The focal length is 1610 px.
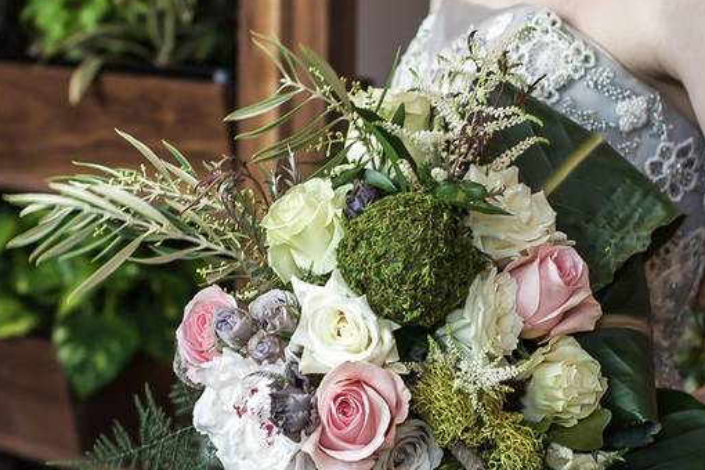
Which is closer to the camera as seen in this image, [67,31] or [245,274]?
[245,274]

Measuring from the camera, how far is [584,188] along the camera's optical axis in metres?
1.34

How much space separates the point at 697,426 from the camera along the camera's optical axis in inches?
52.1

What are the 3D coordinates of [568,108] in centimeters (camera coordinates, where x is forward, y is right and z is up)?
(156, 21, 12)

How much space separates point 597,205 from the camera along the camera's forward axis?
4.38 ft

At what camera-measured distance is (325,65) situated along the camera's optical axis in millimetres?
1276

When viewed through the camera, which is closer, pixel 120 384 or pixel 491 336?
pixel 491 336

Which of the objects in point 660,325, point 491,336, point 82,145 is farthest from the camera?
point 82,145

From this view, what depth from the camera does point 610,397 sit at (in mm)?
1265

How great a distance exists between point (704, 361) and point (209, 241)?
1019 mm

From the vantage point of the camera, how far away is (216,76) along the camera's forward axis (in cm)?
238

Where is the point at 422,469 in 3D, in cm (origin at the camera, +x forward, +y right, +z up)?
(118, 5, -17)

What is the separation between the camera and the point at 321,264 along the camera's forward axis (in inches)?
48.1

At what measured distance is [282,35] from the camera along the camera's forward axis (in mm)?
2290

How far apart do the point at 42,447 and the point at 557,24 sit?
141 centimetres

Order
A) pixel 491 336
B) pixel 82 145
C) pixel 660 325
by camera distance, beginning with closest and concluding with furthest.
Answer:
pixel 491 336 < pixel 660 325 < pixel 82 145

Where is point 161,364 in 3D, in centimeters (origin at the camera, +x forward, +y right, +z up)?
(267, -32, -22)

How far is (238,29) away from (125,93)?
0.66ft

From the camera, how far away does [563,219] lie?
133 cm

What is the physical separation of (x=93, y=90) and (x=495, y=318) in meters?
1.47

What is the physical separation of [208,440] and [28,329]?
4.78ft

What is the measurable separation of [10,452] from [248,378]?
1932mm

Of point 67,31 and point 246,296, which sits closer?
point 246,296
